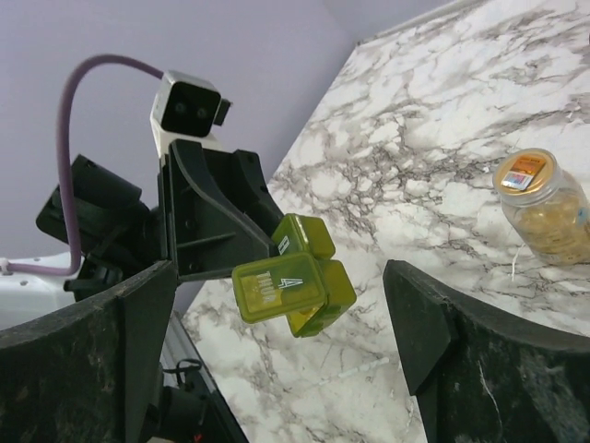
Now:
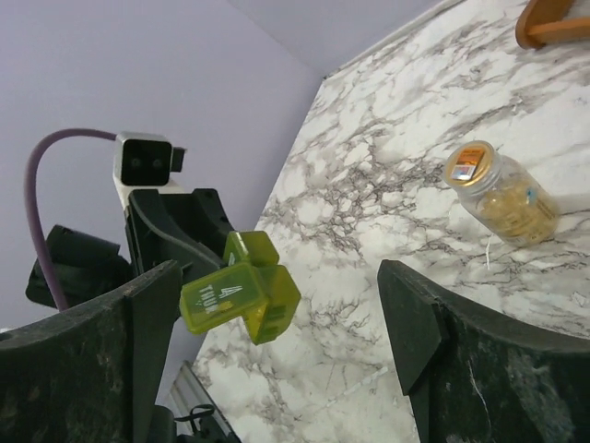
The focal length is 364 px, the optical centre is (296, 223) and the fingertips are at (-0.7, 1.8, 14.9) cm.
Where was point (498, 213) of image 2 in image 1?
[539, 228]
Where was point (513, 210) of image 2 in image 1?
[558, 229]
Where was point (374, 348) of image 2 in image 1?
[377, 337]
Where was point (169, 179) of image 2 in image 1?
[209, 132]
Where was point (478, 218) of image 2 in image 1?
[517, 228]
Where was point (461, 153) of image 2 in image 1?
[517, 159]
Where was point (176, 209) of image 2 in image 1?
[215, 167]
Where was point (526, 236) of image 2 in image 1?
[562, 256]
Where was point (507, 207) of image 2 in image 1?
[551, 223]
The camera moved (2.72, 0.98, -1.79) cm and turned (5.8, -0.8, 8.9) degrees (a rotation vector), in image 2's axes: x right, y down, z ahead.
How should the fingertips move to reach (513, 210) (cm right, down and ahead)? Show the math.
Match in image 1: (558, 229)
Lens distortion: small
Without the rotation = (558, 229) rotated by (-5.8, 0.8, -8.9) degrees = (567, 225)
Parallax in x = 567 - 513 = 54 px
Pixels from centre = 567 - 296 = 271 px
Depth = (focal length * move right - pixels from centre * move ahead) / parallax = (364 * 2.72 - 271 * (-1.79)) / 54 = (990.08 - (-485.09)) / 54 = 1475.17 / 54 = 27.3 cm
Right of the camera: about 16.4 cm
Down from the camera: about -0.9 cm
Offset = (right, down, depth) - fingertips = (16.4, -0.9, 27.3) - (-0.7, 1.8, 14.9) = (17.1, -2.7, 12.4) cm
Between the fingers? no
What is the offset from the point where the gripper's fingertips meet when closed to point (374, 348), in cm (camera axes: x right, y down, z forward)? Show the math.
Match in image 1: (377, 337)
Lens distortion: small
Without the rotation = (377, 337) rotated by (-5.8, 0.8, -8.9) degrees = (406, 364)
Parallax in x = 406 - 374 = 32 px
Pixels from centre = 406 - 296 = 110 px
Depth = (focal length * move right - pixels from centre * move ahead) / parallax = (364 * 2.72 - 110 * (-1.79)) / 32 = (990.08 - (-196.9)) / 32 = 1186.98 / 32 = 37.1 cm
Right of the camera = (x - centre x) * depth / focal length = (374 - 296) * 37.1 / 364 = 8.0 cm
Down from the camera = (y - centre y) * depth / focal length = (348 - 223) * 37.1 / 364 = 12.7 cm
Offset = (right, down, depth) - fingertips = (8.0, 12.7, 37.1) - (-0.7, 1.8, 14.9) = (8.7, 10.9, 22.2) cm
Between the fingers? no
